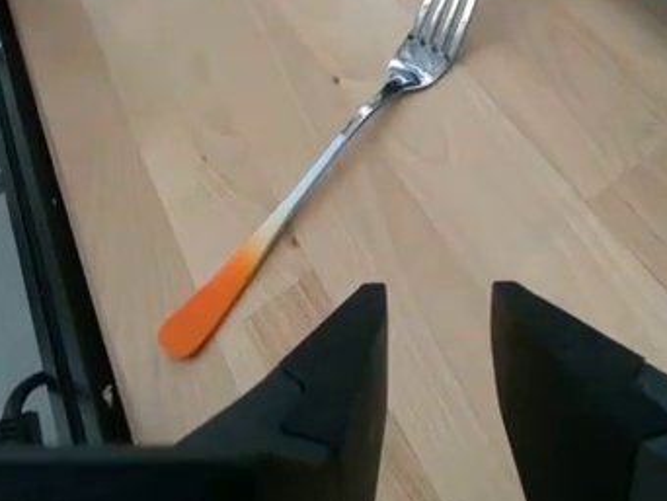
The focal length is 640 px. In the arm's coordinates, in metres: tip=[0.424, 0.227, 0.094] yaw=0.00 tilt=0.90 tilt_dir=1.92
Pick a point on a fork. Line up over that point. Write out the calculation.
Fork: at (334, 149)
Spot straight below the gripper: (563, 408)
Gap right in the picture ≈ -0.078 m
Gap up in the picture ≈ 0.106 m
Picture right, in the arm's axes = (cos(yaw), sin(yaw)) = (cos(0.00), sin(0.00)) = (1.000, 0.000)
Picture up, in the arm's axes = (-sin(yaw), cos(yaw)) = (0.000, 1.000)
Move = gap right * picture right + gap up * picture up = -0.078 * (1.000, 0.000) + 0.106 * (0.000, 1.000) = (-0.078, 0.106) m
New position = tip + move = (0.424, 0.227) + (-0.078, 0.106) = (0.346, 0.333) m
Length of the move = sqrt((-0.078)^2 + 0.106^2) = 0.132 m
Lined up before moving (within 0.02 m)? 0.132 >= 0.02, so no
